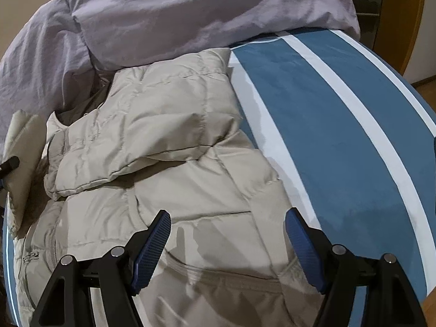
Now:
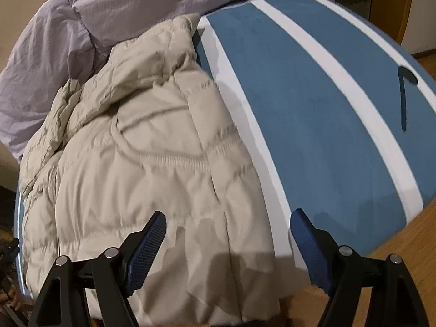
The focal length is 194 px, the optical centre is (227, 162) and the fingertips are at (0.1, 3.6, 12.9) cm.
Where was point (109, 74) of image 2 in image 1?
[119, 126]
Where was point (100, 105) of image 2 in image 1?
[112, 176]
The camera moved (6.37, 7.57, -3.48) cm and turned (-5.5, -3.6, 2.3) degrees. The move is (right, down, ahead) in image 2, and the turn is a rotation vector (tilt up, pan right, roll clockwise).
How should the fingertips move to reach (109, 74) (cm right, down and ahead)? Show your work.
Match in image 1: (119, 126)
Lens distortion: too large to triangulate
Estimated depth ≈ 22.1 cm
Right of the camera ≈ -17.1 cm
Down from the camera ≈ -12.7 cm
From the fingertips = (right, down, depth) − fingertips = (-17.1, -12.7, 22.1) − (0.1, 3.6, 12.9) = (-17.2, -16.3, 9.2) cm
Between the fingers? no
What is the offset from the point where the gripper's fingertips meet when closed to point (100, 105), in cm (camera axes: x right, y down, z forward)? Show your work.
Match in image 1: (112, 176)
Lens distortion: too large to triangulate
Estimated depth ≈ 20.6 cm
Right of the camera ≈ -16.6 cm
Down from the camera ≈ -7.4 cm
From the fingertips = (right, down, depth) − fingertips = (-16.6, -7.4, 20.6) − (0.1, 3.6, 12.9) = (-16.7, -11.0, 7.7) cm
Between the fingers? no
